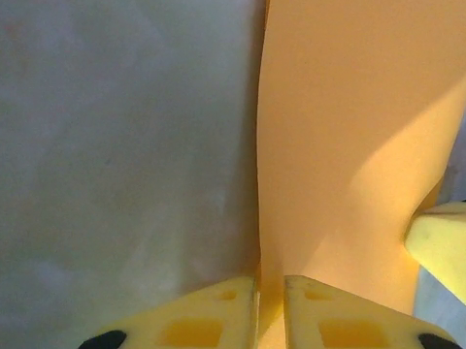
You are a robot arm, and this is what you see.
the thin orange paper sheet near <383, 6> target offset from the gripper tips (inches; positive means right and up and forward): [+1, +2, +2]
